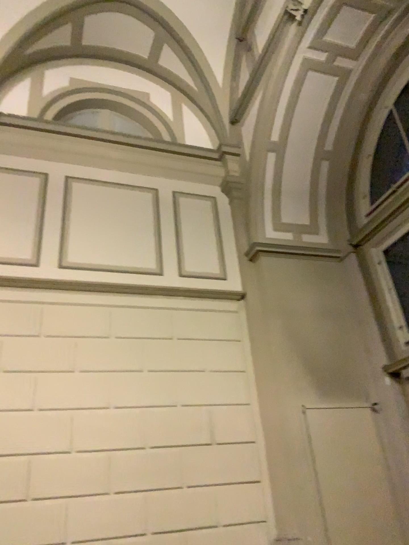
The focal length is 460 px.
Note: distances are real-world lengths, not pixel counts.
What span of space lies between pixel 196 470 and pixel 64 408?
4.34 ft

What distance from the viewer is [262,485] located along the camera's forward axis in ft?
14.0

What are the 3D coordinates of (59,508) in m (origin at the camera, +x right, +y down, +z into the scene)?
(-1.17, 1.96, 3.69)

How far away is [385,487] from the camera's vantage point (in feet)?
13.9

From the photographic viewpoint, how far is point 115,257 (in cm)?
498

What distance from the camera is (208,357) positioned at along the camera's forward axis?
4773 mm

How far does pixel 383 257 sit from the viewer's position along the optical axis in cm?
499

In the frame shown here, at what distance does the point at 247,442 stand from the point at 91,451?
1482 millimetres

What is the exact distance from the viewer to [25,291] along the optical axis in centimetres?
449

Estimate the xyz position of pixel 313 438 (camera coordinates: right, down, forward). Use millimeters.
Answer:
(1030, 1614, 4281)

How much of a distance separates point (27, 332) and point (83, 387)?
75 centimetres

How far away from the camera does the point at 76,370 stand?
14.1ft

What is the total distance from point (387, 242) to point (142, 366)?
2.90 meters

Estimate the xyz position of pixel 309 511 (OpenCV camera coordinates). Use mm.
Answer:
(943, 2185, 4078)

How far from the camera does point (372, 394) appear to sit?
4.70 meters

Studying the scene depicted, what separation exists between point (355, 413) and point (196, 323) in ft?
6.02

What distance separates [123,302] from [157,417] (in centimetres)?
123

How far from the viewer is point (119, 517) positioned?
3791 mm
